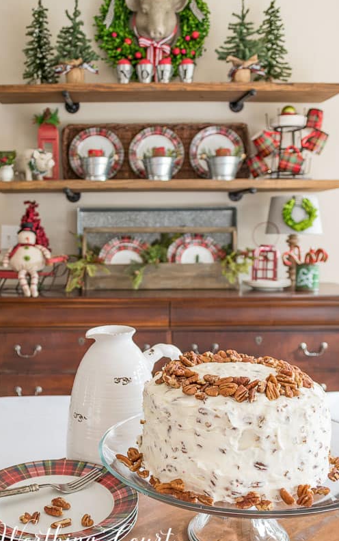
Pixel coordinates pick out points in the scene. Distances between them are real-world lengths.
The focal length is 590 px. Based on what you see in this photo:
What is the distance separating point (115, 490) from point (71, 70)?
2324mm

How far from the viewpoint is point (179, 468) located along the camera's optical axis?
0.79 metres

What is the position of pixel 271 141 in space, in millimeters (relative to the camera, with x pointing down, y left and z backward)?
(-625, -496, -2870)

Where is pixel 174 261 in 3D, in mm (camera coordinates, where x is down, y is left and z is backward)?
(-46, -25, -2916)

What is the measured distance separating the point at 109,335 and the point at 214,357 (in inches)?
6.9

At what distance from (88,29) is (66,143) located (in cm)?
58

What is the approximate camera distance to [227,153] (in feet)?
9.09

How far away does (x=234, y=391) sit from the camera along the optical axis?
768 mm

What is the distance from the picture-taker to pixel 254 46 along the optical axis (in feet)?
9.19

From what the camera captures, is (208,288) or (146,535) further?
(208,288)

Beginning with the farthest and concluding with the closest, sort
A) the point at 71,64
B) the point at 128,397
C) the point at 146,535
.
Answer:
1. the point at 71,64
2. the point at 128,397
3. the point at 146,535

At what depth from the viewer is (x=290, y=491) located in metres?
0.76

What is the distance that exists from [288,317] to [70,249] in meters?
1.18

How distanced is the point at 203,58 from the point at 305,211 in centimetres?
94

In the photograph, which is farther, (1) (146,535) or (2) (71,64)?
(2) (71,64)

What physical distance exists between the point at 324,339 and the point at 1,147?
1.83 meters

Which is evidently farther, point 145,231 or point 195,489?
point 145,231

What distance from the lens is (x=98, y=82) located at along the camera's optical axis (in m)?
2.99

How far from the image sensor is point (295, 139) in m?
3.04

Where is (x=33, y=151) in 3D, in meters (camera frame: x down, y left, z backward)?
(-0.55, 0.63, -2.73)

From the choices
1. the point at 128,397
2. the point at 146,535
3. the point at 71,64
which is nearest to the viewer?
the point at 146,535

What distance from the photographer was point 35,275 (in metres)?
2.57

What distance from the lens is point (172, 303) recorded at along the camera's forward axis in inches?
96.6
